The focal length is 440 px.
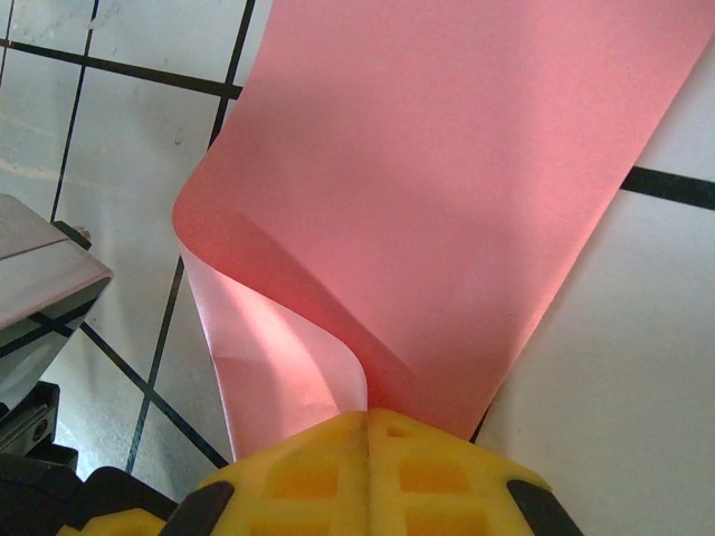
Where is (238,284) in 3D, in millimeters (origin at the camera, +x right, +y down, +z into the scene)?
(-32, 3, 118)

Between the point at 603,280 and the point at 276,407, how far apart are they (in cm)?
7.8

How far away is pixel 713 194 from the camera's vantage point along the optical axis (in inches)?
2.54

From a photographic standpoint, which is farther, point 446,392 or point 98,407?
point 98,407

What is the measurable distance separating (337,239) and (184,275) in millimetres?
62

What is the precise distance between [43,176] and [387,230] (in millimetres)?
192

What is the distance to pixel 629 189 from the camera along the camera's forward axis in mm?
71

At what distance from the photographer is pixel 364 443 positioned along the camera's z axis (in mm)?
74

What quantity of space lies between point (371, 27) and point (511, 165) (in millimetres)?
48

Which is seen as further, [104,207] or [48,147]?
[48,147]

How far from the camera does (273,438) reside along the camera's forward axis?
0.362 feet

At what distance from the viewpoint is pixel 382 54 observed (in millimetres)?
98

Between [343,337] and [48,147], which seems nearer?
[343,337]

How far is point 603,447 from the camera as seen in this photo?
0.07 m

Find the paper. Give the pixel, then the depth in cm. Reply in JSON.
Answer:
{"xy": [447, 190], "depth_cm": 8.8}

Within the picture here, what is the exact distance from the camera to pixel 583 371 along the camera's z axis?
0.241 feet

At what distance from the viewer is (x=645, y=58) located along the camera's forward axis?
7.0 centimetres

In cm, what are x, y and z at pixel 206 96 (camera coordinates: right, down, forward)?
(-4.6, -5.4, 13.5)
